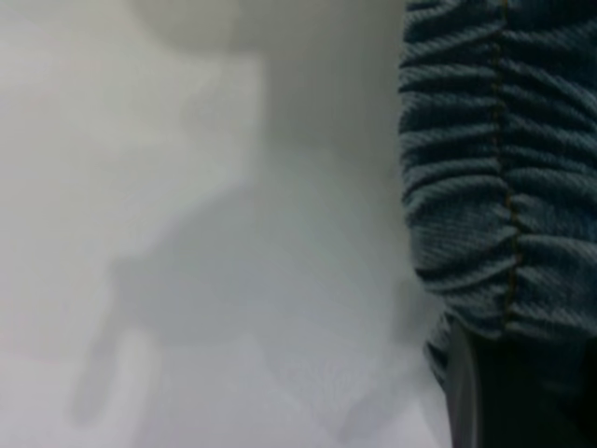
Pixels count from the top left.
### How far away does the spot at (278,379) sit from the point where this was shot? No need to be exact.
Looks like 18 centimetres.

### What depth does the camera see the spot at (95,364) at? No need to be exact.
That's 17 centimetres.

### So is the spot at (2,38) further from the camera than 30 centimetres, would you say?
no

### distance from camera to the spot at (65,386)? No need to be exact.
I'd say 17 centimetres.

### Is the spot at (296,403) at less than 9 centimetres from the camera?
no

